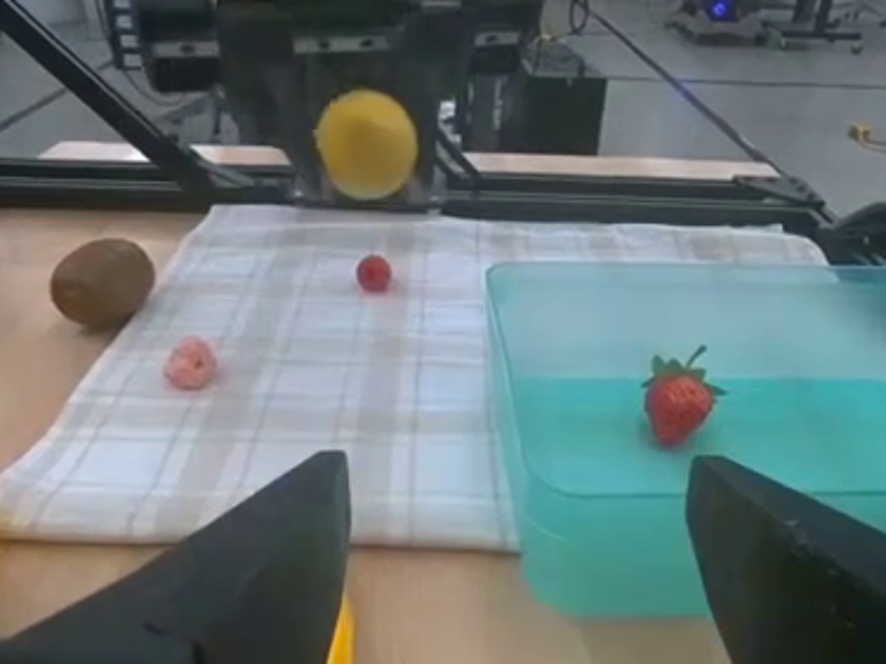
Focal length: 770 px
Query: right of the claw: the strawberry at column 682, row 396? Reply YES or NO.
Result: YES.
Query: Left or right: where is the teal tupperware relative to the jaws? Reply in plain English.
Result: Confirmed: right.
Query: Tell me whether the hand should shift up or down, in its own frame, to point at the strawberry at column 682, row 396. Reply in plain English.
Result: Move the gripper down.
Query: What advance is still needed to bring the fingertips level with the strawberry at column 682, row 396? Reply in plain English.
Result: About 253 millimetres.
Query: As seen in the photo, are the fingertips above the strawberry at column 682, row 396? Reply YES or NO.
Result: NO.
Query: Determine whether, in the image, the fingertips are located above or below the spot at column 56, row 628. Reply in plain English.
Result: In the image, the fingertips are above the spot at column 56, row 628.
